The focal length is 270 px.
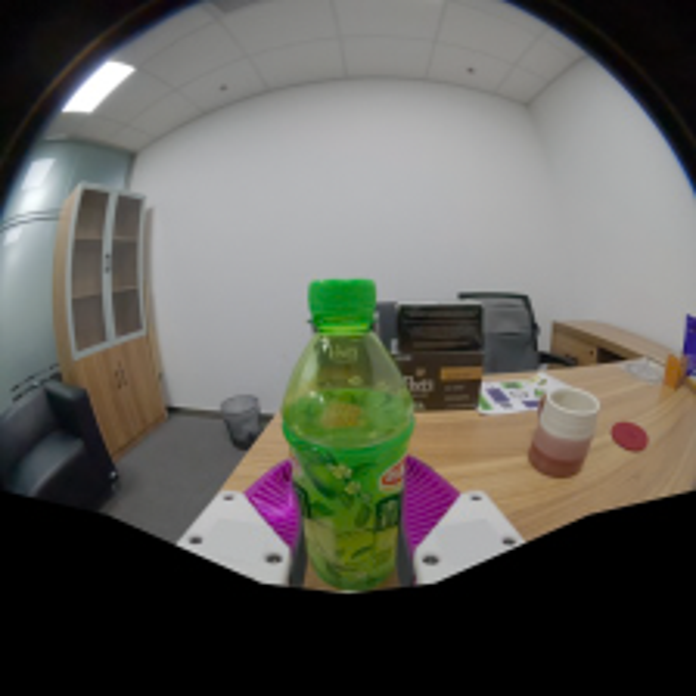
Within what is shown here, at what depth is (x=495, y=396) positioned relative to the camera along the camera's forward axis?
1.419ft

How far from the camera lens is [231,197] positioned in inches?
60.23

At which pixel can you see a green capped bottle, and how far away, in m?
(343, 436), 0.086 m

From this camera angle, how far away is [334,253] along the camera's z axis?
1569 mm

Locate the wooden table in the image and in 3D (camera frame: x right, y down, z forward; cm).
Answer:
[529,498], at (17.8, 15.0, 18.9)

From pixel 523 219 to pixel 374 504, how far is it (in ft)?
6.41

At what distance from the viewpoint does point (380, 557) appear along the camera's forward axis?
0.345 feet

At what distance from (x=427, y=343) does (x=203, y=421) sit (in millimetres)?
2067

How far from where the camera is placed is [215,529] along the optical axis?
2.58 inches

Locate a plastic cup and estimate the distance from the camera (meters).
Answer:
[567, 430], 0.196 meters

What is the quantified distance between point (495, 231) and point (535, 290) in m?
0.48

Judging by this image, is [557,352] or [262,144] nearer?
[557,352]

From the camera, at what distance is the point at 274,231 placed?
156.7cm

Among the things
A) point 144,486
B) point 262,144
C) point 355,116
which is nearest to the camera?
point 144,486

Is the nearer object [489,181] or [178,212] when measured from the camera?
[489,181]

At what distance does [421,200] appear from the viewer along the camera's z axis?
144.3 centimetres

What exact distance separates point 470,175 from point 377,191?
639 mm

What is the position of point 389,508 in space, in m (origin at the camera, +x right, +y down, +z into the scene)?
(0.017, 0.067, 0.098)

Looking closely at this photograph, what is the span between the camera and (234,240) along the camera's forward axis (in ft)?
5.25

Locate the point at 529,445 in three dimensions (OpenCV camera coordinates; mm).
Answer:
(232, 128, 274)
